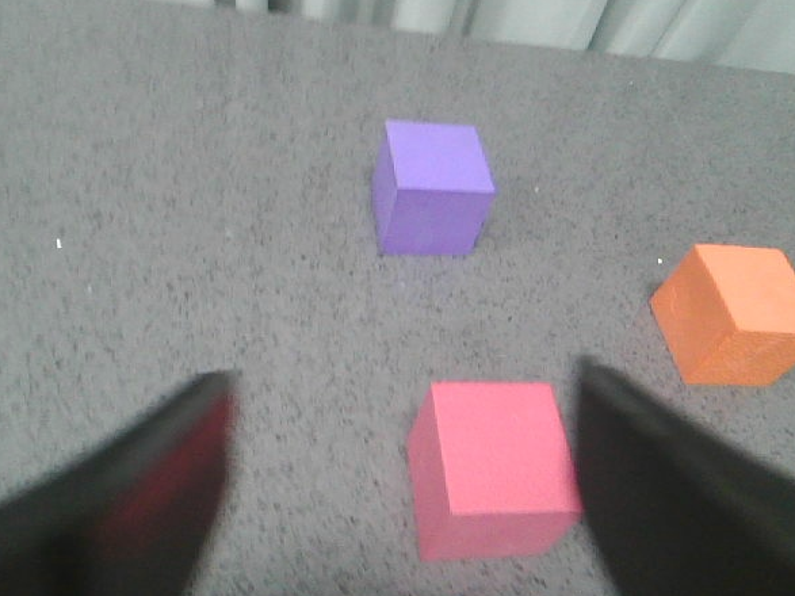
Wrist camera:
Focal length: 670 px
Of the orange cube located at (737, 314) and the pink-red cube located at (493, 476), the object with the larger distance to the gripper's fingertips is the orange cube.
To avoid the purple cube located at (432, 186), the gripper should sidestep left.
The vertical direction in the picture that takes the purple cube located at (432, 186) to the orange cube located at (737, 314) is down.
